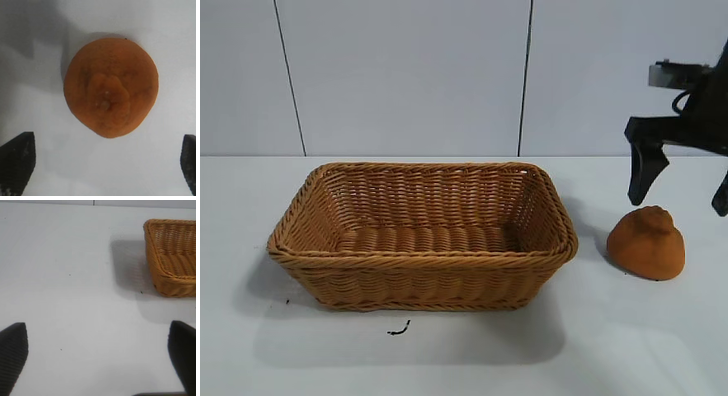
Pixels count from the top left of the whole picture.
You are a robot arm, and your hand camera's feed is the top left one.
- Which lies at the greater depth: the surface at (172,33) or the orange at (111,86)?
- the surface at (172,33)
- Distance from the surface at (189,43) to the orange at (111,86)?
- around 9.3 centimetres
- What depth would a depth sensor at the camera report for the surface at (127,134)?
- around 21.0 centimetres
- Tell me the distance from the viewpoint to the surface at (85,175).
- around 22.6 centimetres
